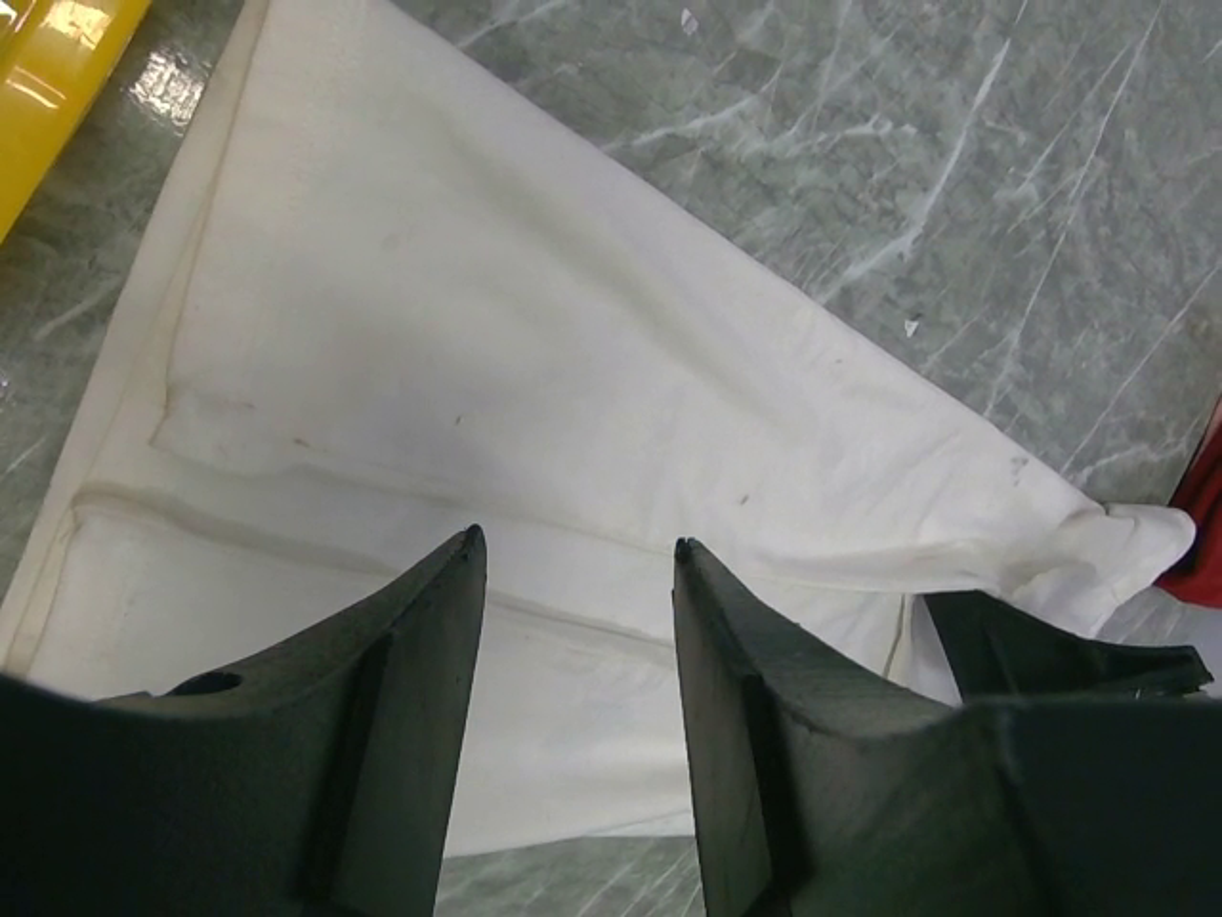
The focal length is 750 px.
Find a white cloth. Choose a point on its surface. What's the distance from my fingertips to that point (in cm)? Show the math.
Where the fingertips would meet: pixel (578, 552), depth ≈ 14.9 cm
White cloth: pixel (426, 319), depth ≈ 23.0 cm
Ahead = object depth − fingertip depth = 23.0 − 14.9 = 8.1 cm
Right of the fingertips ≈ -5.0 cm
Down from the fingertips ≈ -6.2 cm
Distance = √(ahead² + right² + down²) = √(8.1² + (-5.0)² + (-6.2)²) = 11.4 cm
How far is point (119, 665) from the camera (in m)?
0.215
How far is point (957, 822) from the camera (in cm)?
3.6
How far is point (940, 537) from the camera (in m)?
0.418
